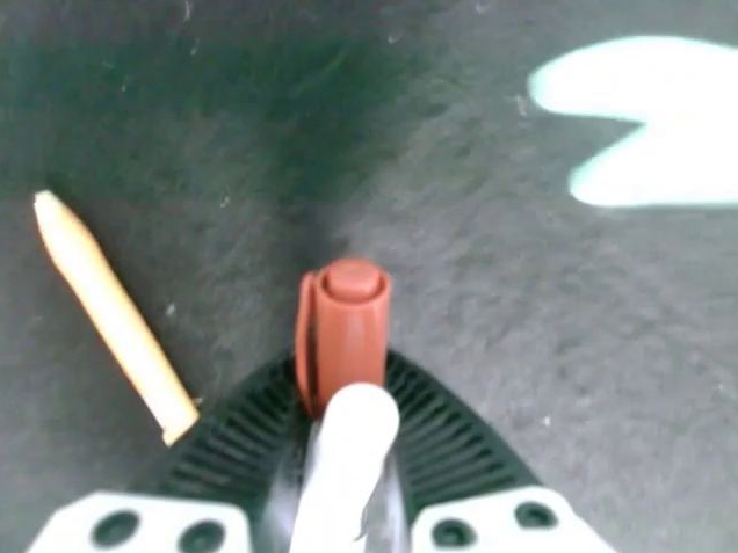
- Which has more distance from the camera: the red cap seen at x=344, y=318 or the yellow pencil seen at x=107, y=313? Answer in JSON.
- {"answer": "yellow pencil"}
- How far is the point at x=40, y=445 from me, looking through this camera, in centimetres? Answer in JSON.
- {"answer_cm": 19.9}
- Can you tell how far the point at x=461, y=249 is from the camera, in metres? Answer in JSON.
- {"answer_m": 0.170}
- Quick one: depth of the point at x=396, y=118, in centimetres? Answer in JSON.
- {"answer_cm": 15.5}
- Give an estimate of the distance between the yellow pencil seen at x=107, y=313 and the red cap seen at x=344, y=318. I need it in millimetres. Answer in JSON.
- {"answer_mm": 105}
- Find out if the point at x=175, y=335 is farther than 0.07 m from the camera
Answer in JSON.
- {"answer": true}
